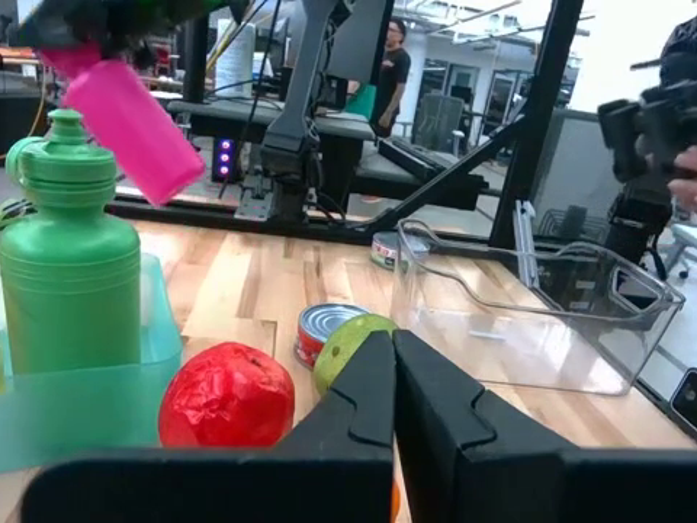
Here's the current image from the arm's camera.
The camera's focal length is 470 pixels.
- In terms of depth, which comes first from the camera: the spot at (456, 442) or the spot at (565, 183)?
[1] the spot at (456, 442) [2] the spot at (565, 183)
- [1]
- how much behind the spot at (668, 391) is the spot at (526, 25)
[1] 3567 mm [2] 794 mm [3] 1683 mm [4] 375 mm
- [1]
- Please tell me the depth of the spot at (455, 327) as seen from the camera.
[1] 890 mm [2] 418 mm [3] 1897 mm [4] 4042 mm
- [2]
